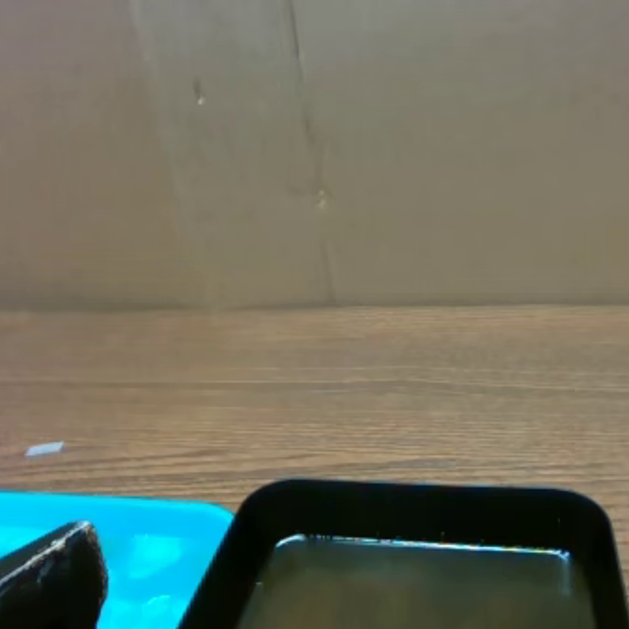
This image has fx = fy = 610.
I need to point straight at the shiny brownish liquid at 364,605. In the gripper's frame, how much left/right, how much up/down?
14 mm left; 180 mm down
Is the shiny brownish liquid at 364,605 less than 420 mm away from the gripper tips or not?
yes
